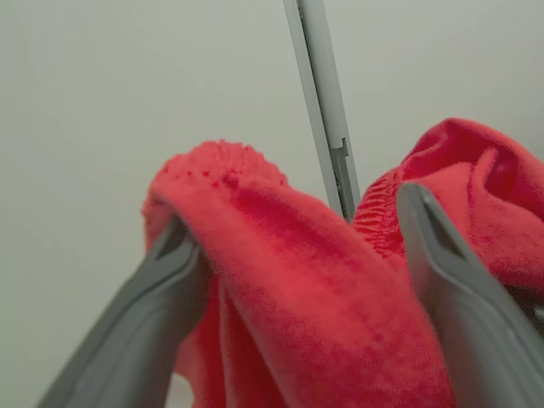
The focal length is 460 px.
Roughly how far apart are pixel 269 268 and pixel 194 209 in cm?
1.9

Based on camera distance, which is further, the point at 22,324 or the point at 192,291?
the point at 22,324

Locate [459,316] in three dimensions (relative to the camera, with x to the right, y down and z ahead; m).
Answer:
(0.029, 0.017, 0.069)

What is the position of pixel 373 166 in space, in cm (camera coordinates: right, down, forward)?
(19.3, -7.1, 84.8)

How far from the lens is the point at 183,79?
64.1 cm

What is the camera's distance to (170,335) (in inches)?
3.20

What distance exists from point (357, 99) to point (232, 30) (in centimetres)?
26.5

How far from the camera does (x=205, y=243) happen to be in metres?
0.091

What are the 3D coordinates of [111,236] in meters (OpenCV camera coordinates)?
(-0.208, 0.041, 0.629)

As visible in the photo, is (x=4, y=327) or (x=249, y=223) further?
(x=4, y=327)

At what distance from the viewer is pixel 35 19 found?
21.20 inches

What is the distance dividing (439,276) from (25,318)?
0.621m

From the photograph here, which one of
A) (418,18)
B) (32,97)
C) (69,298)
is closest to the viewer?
(32,97)

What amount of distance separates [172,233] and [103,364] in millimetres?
30

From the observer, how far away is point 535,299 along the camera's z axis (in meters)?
0.114

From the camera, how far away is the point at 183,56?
63.5cm

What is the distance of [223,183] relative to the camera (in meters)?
0.099

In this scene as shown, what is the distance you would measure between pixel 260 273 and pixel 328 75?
2.390ft

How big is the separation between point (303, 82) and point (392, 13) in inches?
9.47

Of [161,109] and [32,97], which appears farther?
[161,109]

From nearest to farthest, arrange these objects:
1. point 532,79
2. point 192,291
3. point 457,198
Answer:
1. point 192,291
2. point 457,198
3. point 532,79

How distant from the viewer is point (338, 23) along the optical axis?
2.475 feet

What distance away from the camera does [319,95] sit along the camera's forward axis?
0.773 meters
